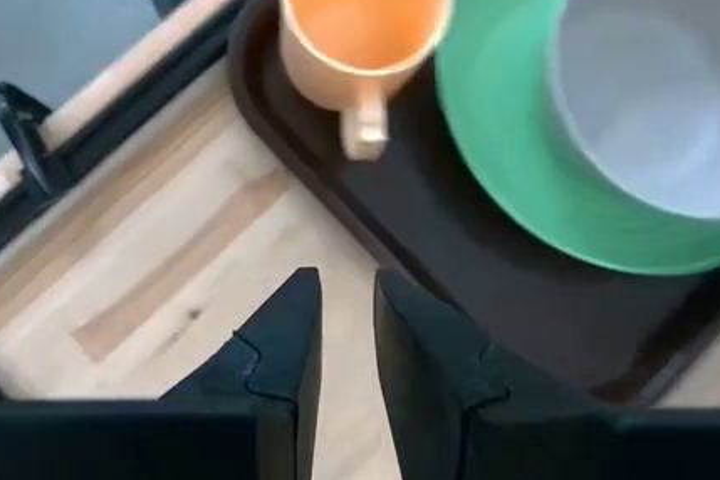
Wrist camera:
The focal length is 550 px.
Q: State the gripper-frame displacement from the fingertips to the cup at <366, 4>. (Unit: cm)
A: right by 2.7, up by 5.7 and forward by 25.4
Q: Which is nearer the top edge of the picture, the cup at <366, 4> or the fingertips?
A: the cup at <366, 4>
